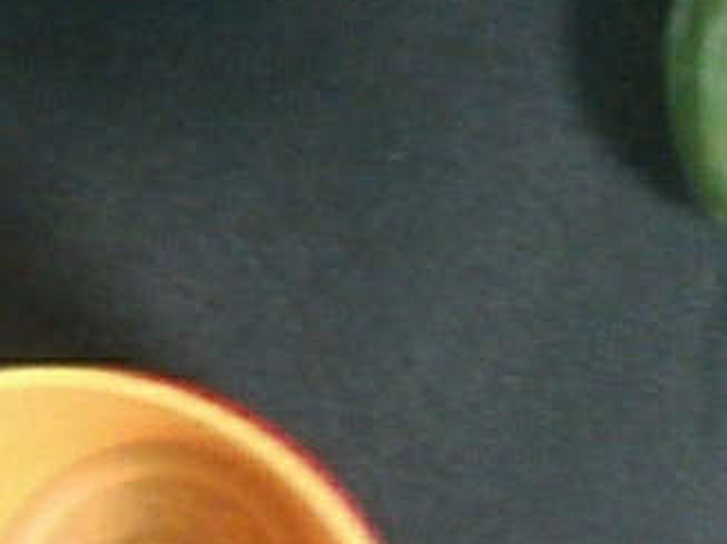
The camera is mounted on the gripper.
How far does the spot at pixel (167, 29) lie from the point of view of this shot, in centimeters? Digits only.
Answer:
23.5
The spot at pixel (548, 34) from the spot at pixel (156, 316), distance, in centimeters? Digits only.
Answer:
8.3
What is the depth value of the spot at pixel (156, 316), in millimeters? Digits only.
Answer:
233
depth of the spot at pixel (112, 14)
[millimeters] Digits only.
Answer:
236
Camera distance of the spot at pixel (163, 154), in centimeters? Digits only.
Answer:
23.4
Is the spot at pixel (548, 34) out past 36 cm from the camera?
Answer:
No.
